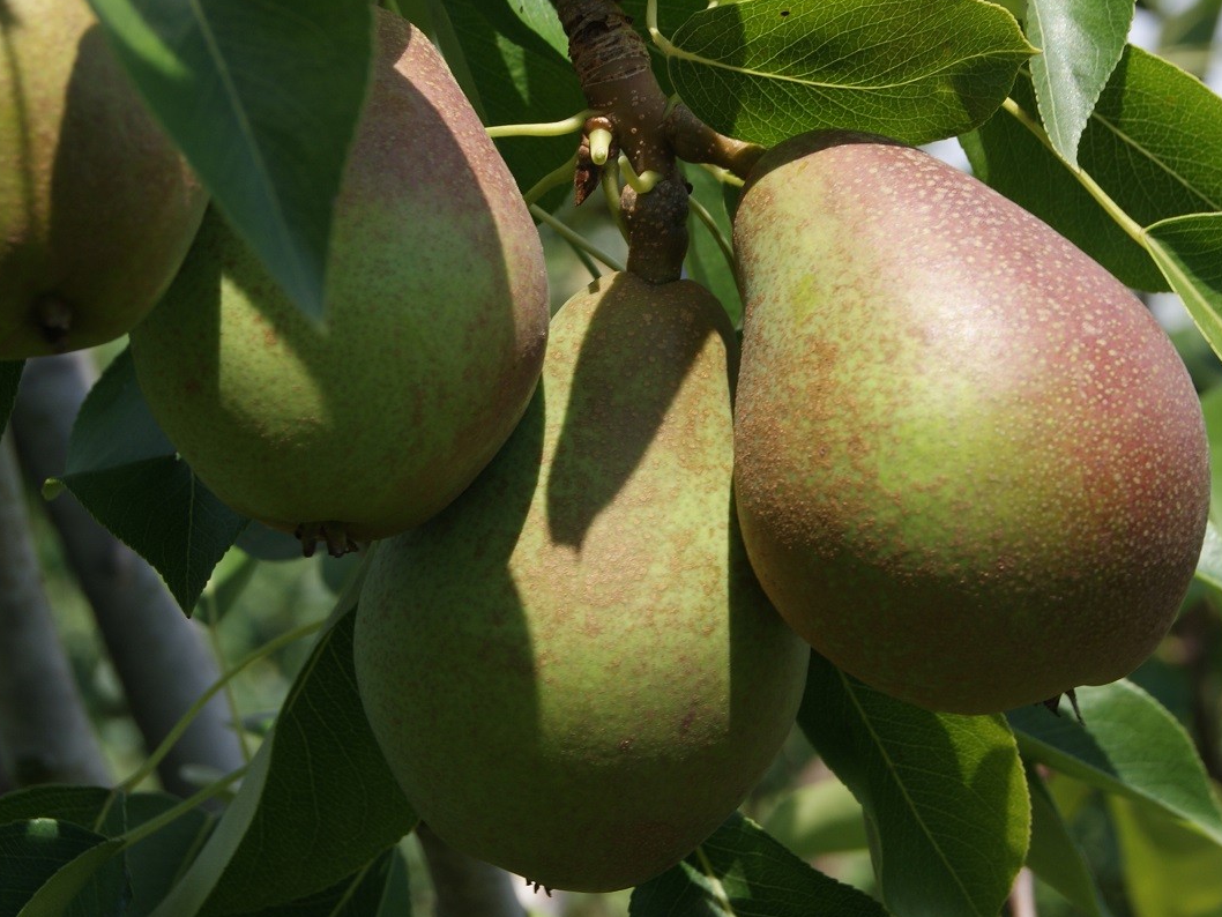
Prompt: what is distance of the tree branch at x=125, y=590 to the camera
a) 36.2 centimetres
b) 62.2 centimetres
c) 21.1 centimetres
Response: b

Prompt: How far is the tree branch at x=125, y=590 from the red-blushed pear at x=586, y=617?
a) 26.5 centimetres
b) 48.5 centimetres
c) 88.7 centimetres
Response: a

Prompt: In three-dimensional space, how far apart are pixel x=453, y=430 and pixel x=811, y=448?
a) 2.4 centimetres
b) 5.2 centimetres
c) 3.5 centimetres
d) 1.6 centimetres
Response: b

Prompt: Determine whether the red-blushed pear at x=586, y=617 is positioned at a distance of less than 100 centimetres from the camera.
a) No
b) Yes
Response: b

Prompt: How far back from the lens is pixel x=328, y=375?
a) 36.3 centimetres
b) 78.5 centimetres
Response: a

Prompt: Give me the depth of pixel x=811, y=448.
a) 38.2 centimetres
b) 14.4 centimetres
c) 23.5 centimetres
Response: a

Prompt: How much distance separates the camera from pixel x=650, y=414?
a) 23.9 centimetres
b) 41.0 centimetres
c) 8.1 centimetres
d) 14.0 centimetres
Response: b

